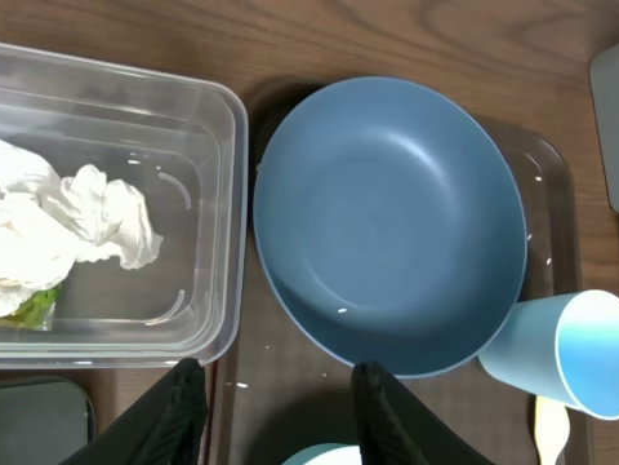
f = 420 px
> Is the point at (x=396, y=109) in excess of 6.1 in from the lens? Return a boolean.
true
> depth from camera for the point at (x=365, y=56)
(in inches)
Roughly 14.1 in.
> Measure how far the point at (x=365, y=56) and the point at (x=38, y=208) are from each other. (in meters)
Around 0.279 m.
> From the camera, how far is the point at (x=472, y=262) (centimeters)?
Depth: 32.8 cm.
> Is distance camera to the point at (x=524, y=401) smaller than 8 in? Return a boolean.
false
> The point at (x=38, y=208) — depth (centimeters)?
Maybe 19.6 cm.
